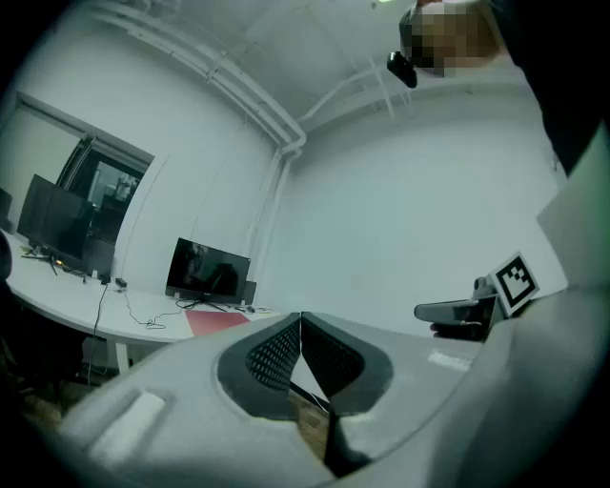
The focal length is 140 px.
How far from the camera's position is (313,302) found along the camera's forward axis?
1301 millimetres

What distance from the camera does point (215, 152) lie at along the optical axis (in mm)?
1204

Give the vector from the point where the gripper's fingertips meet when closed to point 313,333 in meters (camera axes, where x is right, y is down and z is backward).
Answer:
(-0.001, 0.008, 0.022)

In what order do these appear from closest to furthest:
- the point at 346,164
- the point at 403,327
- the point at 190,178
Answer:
the point at 403,327, the point at 190,178, the point at 346,164

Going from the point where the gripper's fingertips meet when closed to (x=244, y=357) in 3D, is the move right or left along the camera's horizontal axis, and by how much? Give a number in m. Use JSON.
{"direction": "left", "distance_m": 0.033}

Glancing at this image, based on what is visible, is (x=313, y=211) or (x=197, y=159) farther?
(x=313, y=211)

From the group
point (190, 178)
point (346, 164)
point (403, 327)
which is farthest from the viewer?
point (346, 164)

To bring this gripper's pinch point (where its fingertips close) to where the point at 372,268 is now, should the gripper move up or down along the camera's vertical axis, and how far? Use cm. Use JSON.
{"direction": "down", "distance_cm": 15.4}

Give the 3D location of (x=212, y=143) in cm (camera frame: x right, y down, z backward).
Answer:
(-93.2, -101.8, -115.8)

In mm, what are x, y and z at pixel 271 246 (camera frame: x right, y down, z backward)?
(-387, 47, -1715)

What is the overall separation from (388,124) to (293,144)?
1272mm

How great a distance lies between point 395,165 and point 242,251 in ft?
5.840

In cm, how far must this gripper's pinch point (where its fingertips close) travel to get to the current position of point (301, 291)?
137.9

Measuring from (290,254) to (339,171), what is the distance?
46.26 inches

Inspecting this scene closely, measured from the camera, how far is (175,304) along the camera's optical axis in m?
0.781

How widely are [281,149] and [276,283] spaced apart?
1782mm

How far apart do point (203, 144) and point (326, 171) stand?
144.9 centimetres

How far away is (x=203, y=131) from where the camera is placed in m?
1.067

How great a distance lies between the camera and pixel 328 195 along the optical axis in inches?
62.97

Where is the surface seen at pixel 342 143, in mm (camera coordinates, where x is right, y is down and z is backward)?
(548, -1378, -1733)

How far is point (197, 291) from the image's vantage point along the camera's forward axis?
36.57 inches

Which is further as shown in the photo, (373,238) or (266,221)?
(266,221)

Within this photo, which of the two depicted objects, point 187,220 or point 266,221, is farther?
point 266,221

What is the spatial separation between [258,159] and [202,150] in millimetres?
685

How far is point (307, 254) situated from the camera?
1521mm

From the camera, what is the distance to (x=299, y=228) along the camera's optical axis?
67.26 inches

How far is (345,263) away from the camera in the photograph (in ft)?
4.050
